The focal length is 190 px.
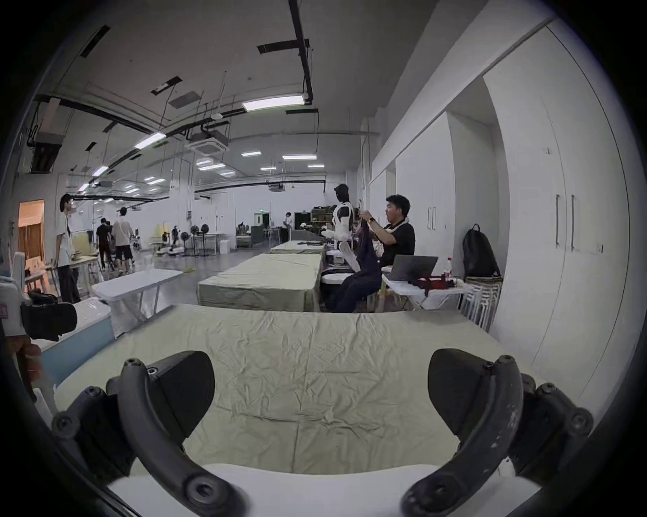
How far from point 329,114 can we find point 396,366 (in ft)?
24.807

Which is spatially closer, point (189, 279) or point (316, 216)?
point (189, 279)

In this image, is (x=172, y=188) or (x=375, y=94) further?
(x=172, y=188)

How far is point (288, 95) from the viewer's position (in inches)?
100.44

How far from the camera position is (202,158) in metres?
6.462

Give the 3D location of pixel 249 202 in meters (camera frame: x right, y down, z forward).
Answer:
(-3.105, -2.384, 7.386)

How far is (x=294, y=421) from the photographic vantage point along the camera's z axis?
410 mm

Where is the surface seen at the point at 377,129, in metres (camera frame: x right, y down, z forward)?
(1.834, -4.455, 5.423)

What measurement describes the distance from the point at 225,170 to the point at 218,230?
2702 mm

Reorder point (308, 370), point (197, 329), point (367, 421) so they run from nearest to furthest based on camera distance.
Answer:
point (367, 421), point (308, 370), point (197, 329)

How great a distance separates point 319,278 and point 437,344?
177.1 centimetres

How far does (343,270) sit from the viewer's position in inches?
106.46

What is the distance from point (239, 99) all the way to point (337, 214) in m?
5.470

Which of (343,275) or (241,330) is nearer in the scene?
(241,330)

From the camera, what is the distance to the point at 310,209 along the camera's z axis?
7.642 m

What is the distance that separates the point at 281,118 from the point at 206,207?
4434 mm

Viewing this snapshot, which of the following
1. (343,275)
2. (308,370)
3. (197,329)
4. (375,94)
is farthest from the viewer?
(375,94)

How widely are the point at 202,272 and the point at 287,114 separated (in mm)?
5891

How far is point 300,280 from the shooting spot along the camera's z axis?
5.998 ft

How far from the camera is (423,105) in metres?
1.775

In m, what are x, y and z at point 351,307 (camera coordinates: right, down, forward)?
(0.251, 0.436, 1.698)

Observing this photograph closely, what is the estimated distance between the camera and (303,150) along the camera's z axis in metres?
7.025

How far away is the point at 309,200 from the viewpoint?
7603 mm
